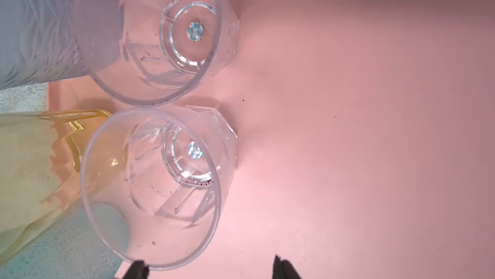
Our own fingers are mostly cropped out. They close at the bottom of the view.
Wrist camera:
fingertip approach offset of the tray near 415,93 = 120 mm
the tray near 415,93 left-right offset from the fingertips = 137 mm to the right
